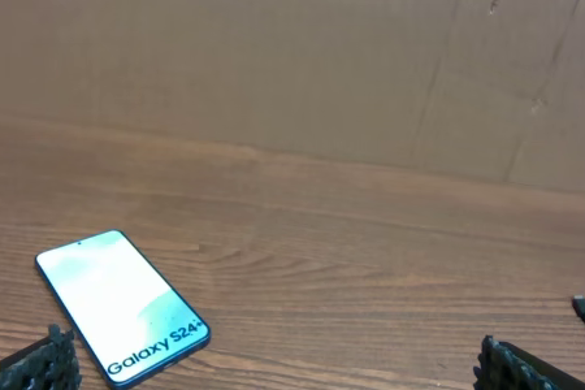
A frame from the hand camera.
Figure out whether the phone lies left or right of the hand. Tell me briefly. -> From what I can see, left.
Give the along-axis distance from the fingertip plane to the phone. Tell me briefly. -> 15.9 cm more.
